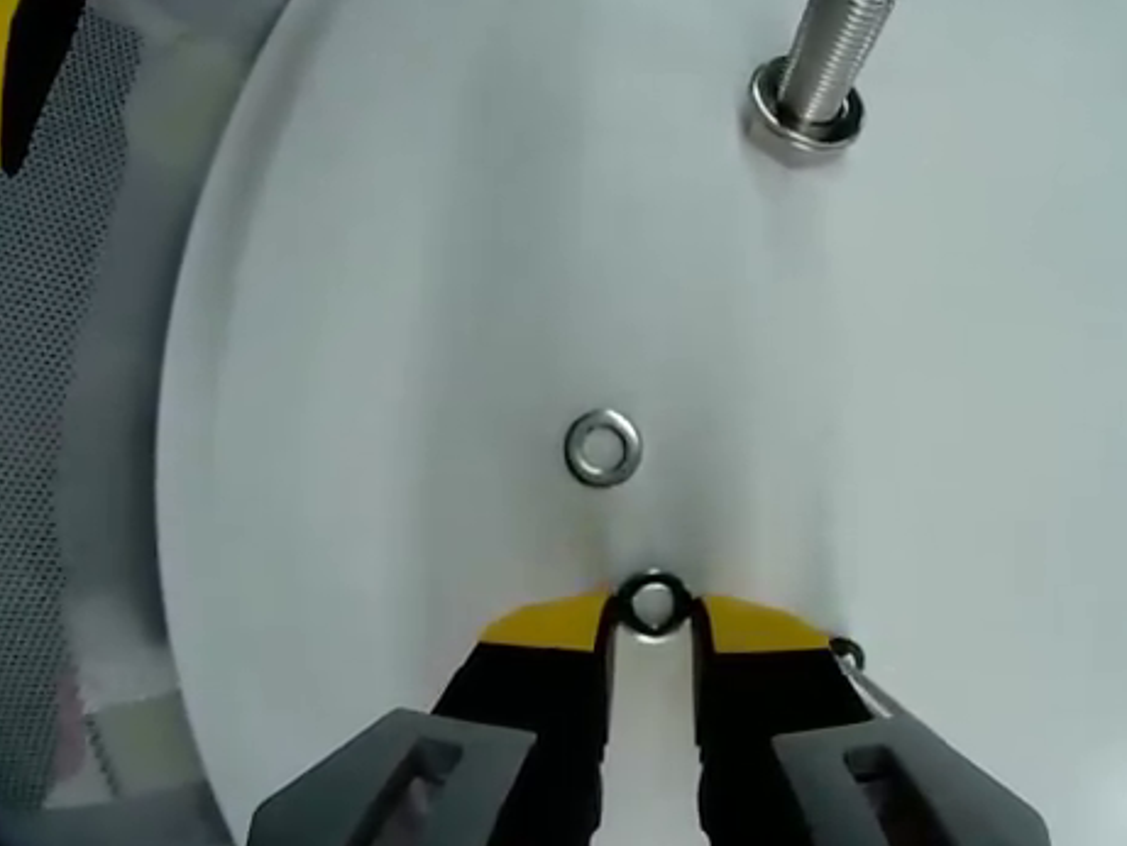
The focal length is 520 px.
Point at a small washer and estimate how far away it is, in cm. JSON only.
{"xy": [595, 424], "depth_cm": 13.1}
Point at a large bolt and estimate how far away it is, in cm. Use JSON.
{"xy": [805, 106], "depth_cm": 12.6}
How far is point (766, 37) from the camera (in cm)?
15.7
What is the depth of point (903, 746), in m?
0.050
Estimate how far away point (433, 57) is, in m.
0.156
